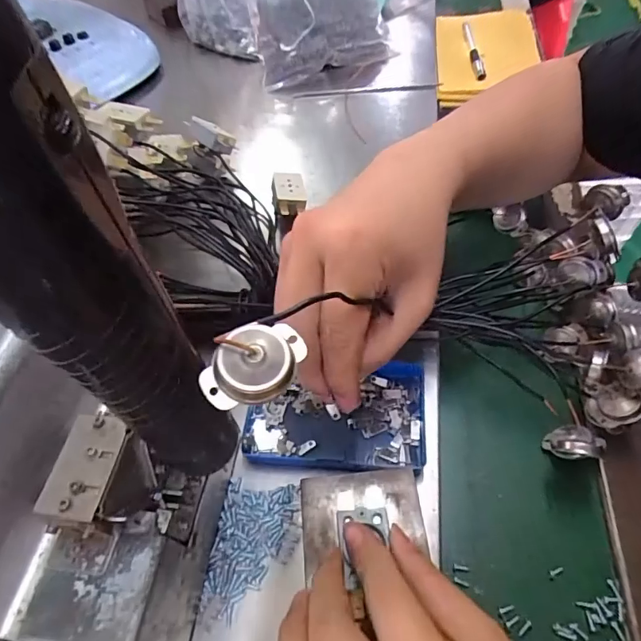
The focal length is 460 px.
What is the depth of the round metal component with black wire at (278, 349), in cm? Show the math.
Edges: (200, 390), (390, 304)
Physical size ≈ 6.6 cm
Apparent size = sqrt((390 - 200)^2 + (390 - 304)^2) = 209 px
Depth = focal length * physical size / apparent size = 460 * 6.6 / 209 = 14.5 cm
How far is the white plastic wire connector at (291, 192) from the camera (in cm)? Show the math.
Edges: (288, 172), (288, 216)
Physical size ≈ 3.8 cm
Apparent size = 216 - 172 = 44 px
Depth = focal length * physical size / apparent size = 460 * 3.8 / 44 = 39.7 cm
